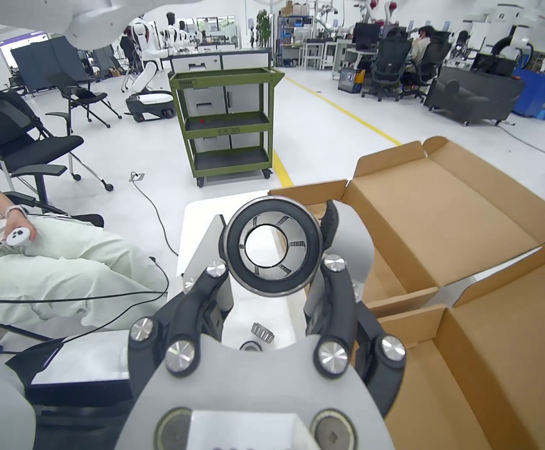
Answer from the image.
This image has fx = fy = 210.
Of the point at (320,292) and the point at (91,309), the one with the larger depth is the point at (91,309).
The point at (143,246) is at a depth of 1226 millimeters.
Measured point to point, the point at (320,292) and the point at (483,112) are 3877 millimeters apart.
